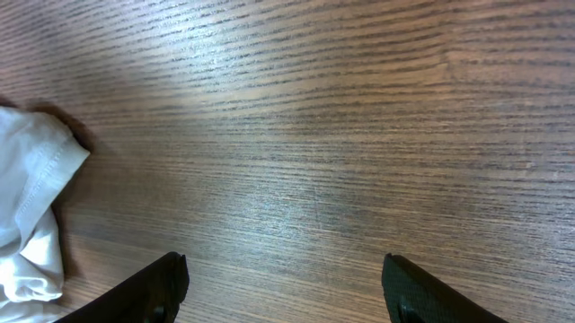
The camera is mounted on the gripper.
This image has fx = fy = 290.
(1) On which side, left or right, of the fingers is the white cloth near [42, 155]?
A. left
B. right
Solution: A
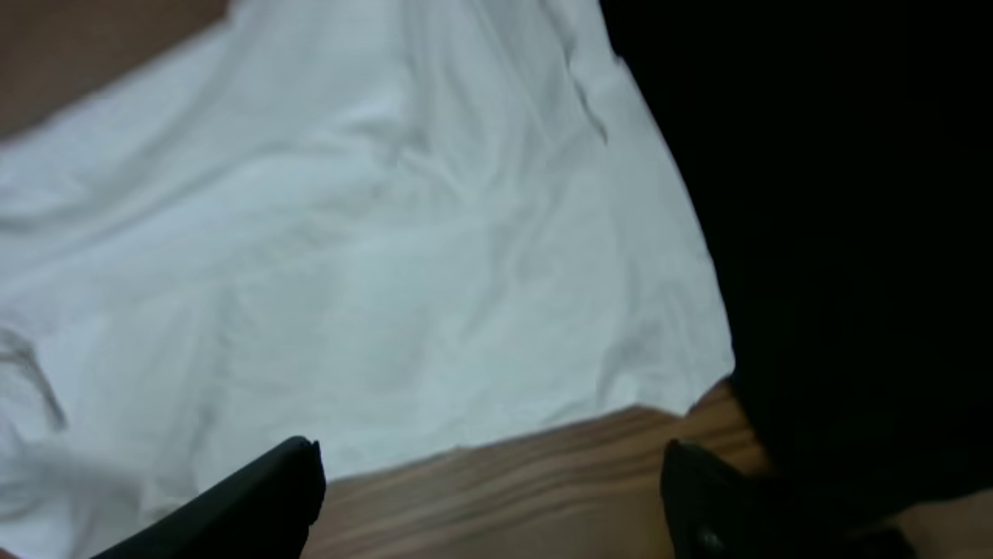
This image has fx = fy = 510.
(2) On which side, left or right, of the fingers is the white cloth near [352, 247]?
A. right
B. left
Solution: B
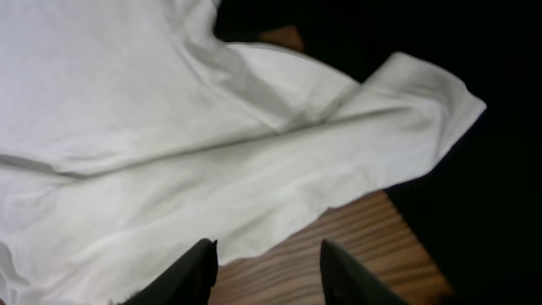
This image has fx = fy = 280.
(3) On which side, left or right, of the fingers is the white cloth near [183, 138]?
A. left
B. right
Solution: A
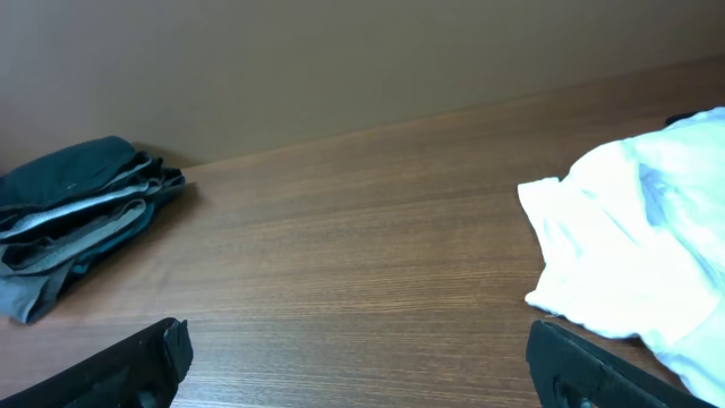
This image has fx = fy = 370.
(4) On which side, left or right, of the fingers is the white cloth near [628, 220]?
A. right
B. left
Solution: A
